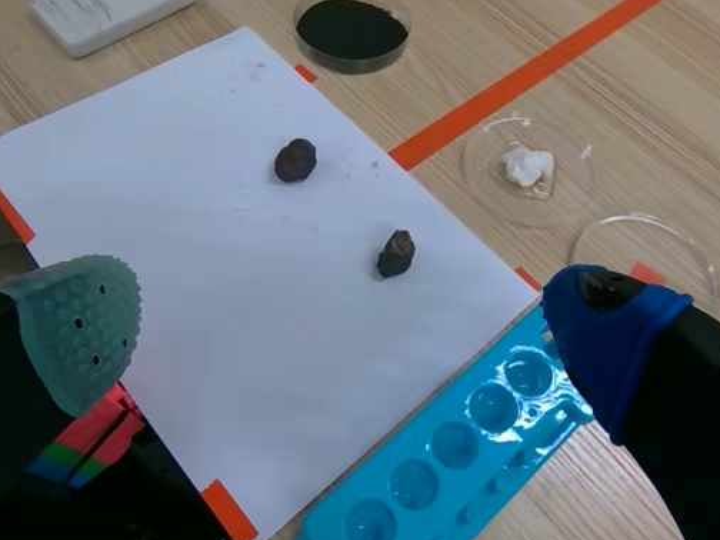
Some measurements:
How much distance separates the camera from the spot at <23, 447>?
91 mm

How much distance separates the camera from the spot at <345, 417>?
293 mm

How much distance separates the camera from the spot at <397, 203>?
356 mm

How much distance separates the camera from the spot at <449, 225>?
349 mm

How much distance separates the camera from the spot at <470, 90>?
403 mm

How much distance separates the camera from the spot at <80, 113>?
381 mm

What distance separates the spot at <612, 55> from the camera?
426 mm

